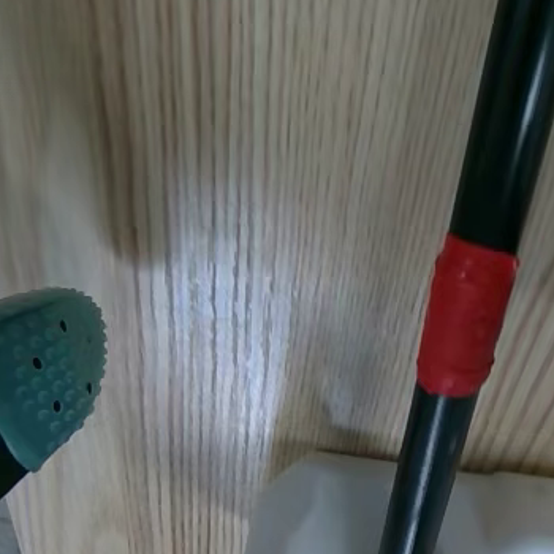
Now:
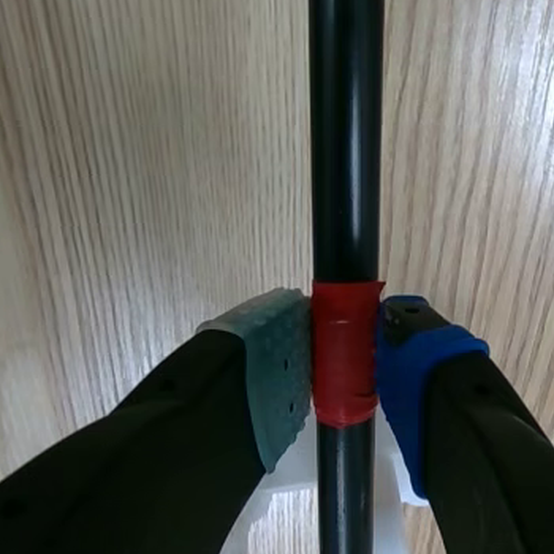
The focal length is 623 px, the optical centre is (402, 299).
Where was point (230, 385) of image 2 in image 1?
on the gripper
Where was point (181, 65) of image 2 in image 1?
[370, 89]
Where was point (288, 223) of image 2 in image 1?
hidden
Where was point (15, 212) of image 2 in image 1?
[109, 241]
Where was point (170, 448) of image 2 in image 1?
on the gripper
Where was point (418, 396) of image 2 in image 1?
on the gripper
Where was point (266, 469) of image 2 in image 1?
on the gripper
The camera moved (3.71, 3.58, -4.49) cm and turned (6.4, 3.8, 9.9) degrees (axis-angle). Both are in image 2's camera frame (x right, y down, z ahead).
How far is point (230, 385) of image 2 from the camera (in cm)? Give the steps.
Match in image 1: it moves with the camera, so can't triangulate
Depth: about 8.9 cm
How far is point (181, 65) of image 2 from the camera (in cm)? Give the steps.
Match in image 1: (370, 89)
Lens distortion: small
Without the rotation = (370, 89) rotated by (-6.4, -3.8, -9.9) degrees = (301, 174)
Parallax in x = 301 - 181 = 120 px
Pixels from centre = 301 - 402 = -101 px
Depth = (focal length * move right - pixels from centre * move ahead) / parallax = (623 * 3.71 - (-101) * (-4.49)) / 120 = (2311.33 - 453.49) / 120 = 1857.84 / 120 = 15.5 cm
